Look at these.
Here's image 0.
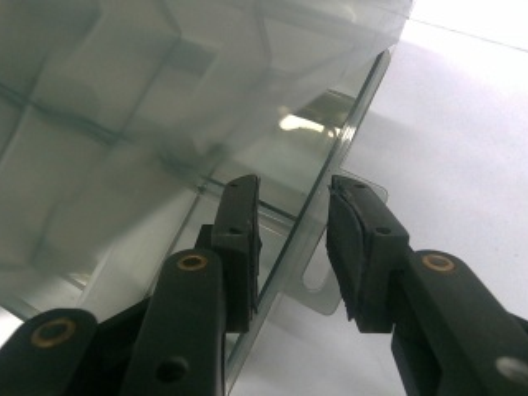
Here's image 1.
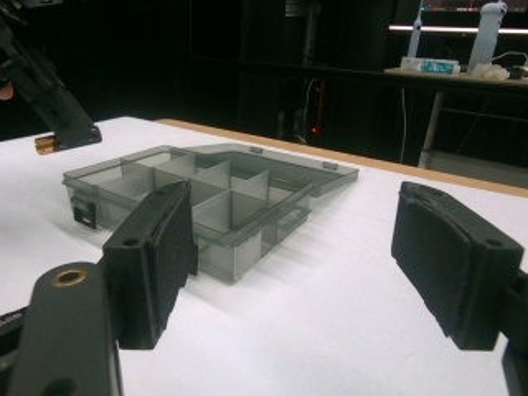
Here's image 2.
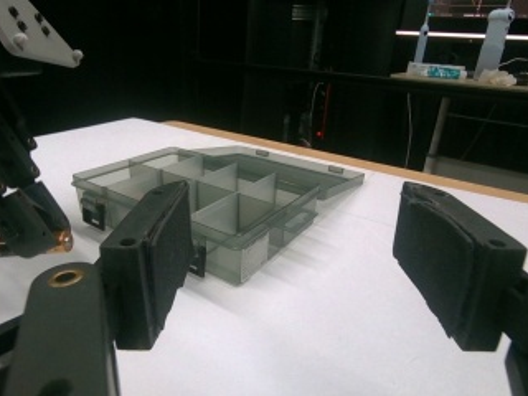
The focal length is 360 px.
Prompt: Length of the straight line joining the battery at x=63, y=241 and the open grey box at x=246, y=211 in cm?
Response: 14.0 centimetres

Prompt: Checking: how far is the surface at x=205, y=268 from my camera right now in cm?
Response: 26.4 centimetres

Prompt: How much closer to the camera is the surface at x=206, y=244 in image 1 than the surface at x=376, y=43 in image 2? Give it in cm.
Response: 122.3 centimetres

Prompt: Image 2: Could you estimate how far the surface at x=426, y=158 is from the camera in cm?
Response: 164.7 centimetres

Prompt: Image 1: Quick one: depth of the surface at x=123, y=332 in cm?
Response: 7.6 centimetres

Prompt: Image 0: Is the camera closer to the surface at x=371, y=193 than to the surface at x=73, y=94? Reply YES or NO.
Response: YES

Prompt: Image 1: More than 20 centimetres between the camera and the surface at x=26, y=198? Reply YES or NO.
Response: YES

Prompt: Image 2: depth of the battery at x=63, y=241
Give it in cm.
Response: 22.9 centimetres

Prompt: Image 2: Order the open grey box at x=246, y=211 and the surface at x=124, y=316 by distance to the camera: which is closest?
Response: the surface at x=124, y=316

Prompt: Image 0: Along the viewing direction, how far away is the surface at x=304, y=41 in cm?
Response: 15.9 centimetres

